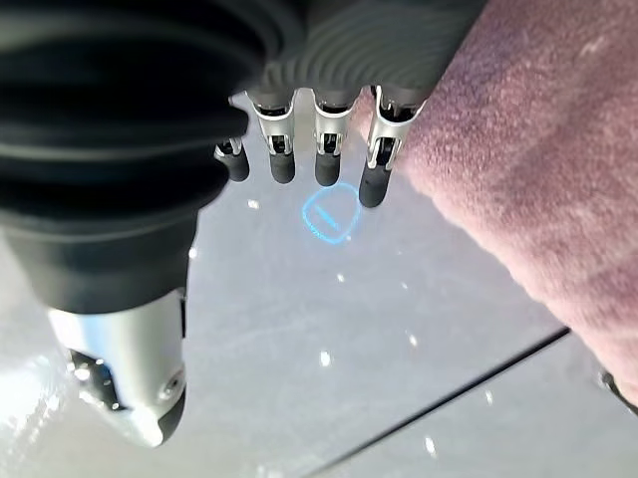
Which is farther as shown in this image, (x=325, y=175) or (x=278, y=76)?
(x=325, y=175)

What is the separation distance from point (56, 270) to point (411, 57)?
0.309ft

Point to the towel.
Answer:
(538,160)

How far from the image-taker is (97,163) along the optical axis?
0.165ft

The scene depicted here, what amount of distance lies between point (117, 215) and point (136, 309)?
0.03 metres

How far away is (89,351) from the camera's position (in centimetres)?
8.2

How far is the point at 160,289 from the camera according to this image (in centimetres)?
7.9

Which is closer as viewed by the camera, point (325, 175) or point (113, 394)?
point (113, 394)

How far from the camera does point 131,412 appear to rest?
0.10 meters

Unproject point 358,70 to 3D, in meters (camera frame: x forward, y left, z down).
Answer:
(0.083, -0.015, -0.049)

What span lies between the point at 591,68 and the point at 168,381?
22.3 cm

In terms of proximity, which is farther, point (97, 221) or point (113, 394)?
point (113, 394)

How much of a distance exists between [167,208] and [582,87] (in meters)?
0.19

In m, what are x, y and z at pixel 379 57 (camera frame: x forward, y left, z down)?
(0.078, -0.019, -0.049)

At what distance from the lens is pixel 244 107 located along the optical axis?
176 mm

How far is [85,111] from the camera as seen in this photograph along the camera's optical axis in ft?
0.15

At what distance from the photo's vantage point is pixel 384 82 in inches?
3.56

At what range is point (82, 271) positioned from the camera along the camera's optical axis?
0.206ft
